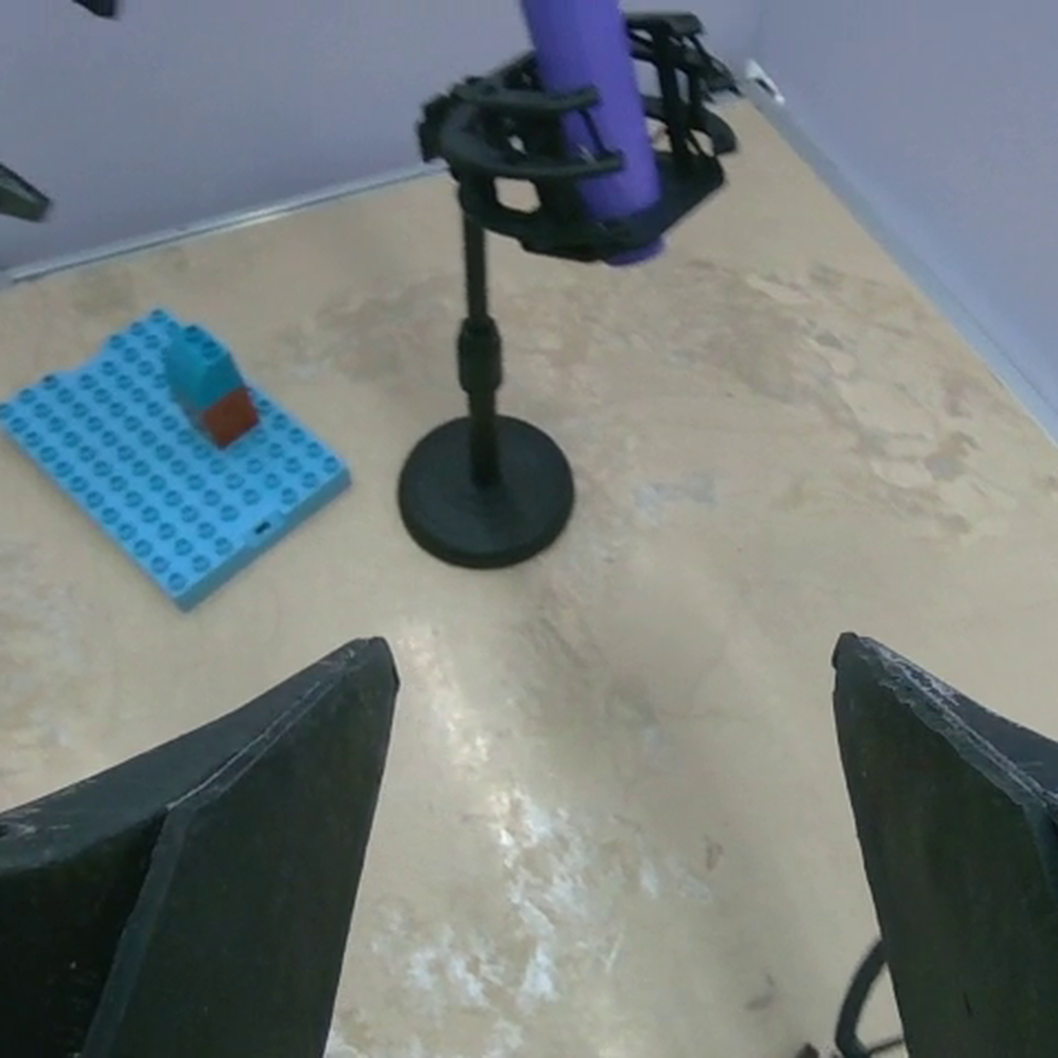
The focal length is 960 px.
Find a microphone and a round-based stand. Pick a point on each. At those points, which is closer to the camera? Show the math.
Microphone: at (596, 131), depth ≈ 31.5 cm
Round-based stand: at (486, 527), depth ≈ 57.8 cm
Comparison: 31.5 < 57.8
Closer: microphone
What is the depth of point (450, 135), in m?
0.33
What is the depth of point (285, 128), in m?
0.73
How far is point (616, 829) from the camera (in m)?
0.51
